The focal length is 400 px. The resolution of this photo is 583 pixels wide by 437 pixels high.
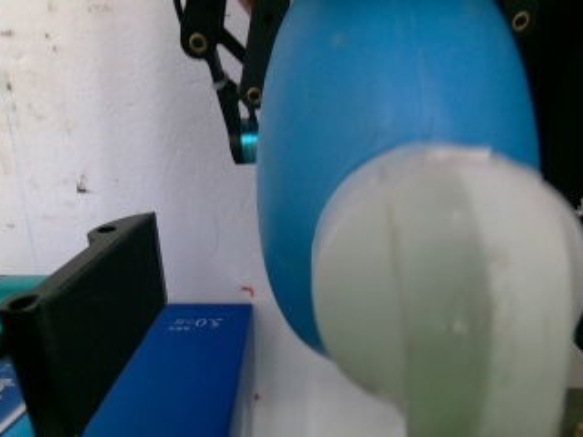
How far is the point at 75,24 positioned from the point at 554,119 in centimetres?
36.7

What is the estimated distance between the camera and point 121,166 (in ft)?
0.900

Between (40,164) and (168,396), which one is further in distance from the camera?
(40,164)

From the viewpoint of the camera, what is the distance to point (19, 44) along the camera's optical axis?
0.254m

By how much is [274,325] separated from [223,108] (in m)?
0.209

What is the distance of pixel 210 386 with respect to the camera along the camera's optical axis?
8.38 inches

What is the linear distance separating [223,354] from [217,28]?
186mm

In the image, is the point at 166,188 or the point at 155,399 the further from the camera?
the point at 166,188

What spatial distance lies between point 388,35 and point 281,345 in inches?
10.75

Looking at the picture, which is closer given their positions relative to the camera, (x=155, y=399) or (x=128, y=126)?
(x=155, y=399)

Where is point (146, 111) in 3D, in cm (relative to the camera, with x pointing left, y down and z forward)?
(9.5, -7.0, 26.5)

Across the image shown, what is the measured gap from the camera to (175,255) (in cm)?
29.1

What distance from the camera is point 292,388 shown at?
1.055 ft

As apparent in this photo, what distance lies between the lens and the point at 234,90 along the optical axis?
13.2 centimetres

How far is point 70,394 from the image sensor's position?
0.213ft

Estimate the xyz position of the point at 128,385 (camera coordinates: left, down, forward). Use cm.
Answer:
(8.6, 8.8, 21.3)

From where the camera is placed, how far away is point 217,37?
4.65 inches
